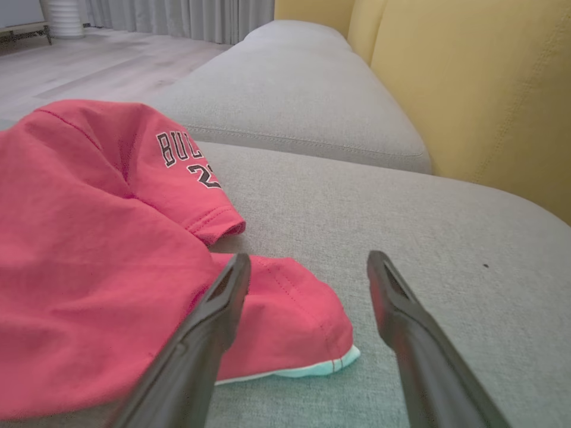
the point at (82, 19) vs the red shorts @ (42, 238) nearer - The red shorts @ (42, 238)
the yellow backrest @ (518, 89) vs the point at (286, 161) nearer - The point at (286, 161)
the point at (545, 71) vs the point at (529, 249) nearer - The point at (529, 249)
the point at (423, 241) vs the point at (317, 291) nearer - The point at (317, 291)
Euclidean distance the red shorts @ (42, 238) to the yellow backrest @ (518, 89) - 55.8 cm
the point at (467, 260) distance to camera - 22.0 cm
